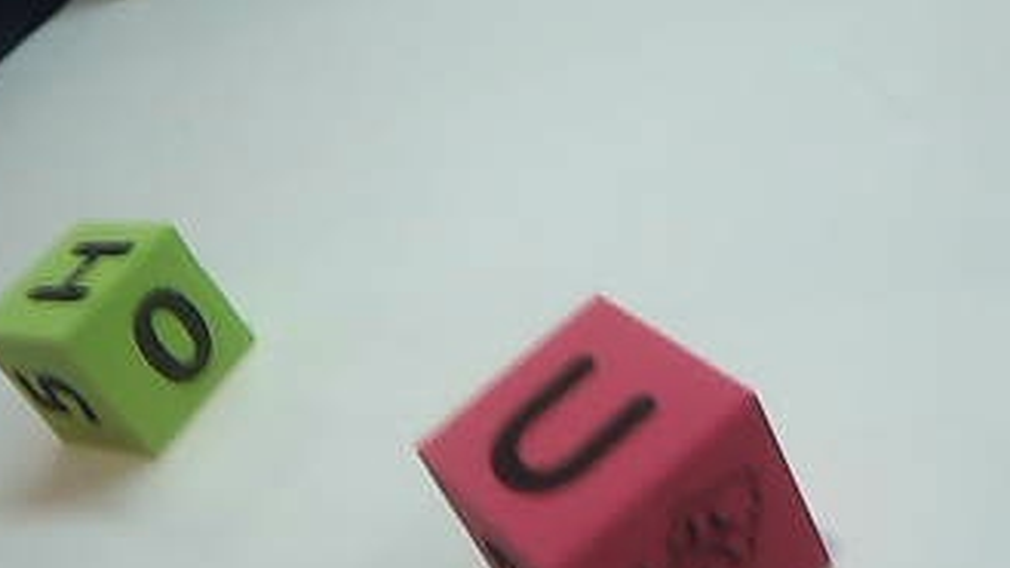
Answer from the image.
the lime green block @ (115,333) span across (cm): 6.7
